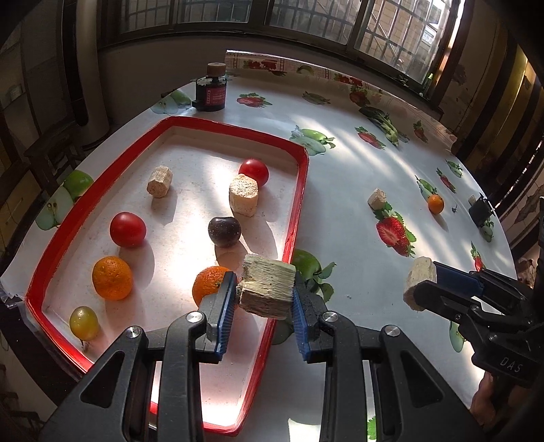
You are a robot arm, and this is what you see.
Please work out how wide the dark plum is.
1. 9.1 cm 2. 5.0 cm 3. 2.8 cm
3
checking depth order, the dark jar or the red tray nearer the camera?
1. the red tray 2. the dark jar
1
